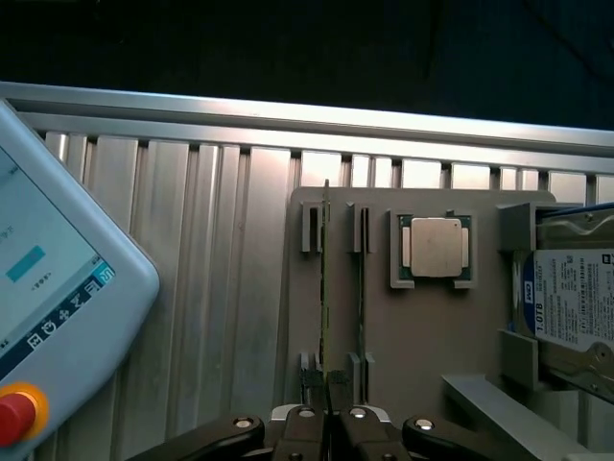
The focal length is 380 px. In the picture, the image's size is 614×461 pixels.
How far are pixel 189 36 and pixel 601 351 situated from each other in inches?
50.25

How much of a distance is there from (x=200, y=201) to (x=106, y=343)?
118 mm

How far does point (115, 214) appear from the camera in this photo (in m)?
0.29

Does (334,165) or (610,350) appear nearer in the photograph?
(610,350)

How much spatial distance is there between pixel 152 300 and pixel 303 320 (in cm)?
10.8

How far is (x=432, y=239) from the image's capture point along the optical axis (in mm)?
273

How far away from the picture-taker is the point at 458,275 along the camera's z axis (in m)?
0.27

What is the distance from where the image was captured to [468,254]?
0.28 metres

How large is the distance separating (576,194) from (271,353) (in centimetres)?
27.2

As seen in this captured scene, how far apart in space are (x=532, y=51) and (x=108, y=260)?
142.8cm

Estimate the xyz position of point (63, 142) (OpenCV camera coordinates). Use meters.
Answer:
(-0.187, -0.071, 0.288)

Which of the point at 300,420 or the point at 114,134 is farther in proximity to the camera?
the point at 114,134

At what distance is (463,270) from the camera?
27.5 cm

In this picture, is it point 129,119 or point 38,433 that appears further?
point 129,119

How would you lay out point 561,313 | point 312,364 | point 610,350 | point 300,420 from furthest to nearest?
point 312,364
point 561,313
point 610,350
point 300,420

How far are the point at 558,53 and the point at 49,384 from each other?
1.54 meters

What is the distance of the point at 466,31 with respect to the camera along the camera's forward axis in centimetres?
119.9

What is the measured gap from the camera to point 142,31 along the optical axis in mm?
1148

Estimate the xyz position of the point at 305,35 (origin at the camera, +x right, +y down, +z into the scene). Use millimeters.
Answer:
(-2, -623, 1170)

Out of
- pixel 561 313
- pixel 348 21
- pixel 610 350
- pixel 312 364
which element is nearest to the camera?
pixel 610 350

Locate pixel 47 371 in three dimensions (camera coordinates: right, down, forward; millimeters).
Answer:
(-170, 89, 245)

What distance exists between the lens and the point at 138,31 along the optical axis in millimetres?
1147

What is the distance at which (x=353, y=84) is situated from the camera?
3.814 ft
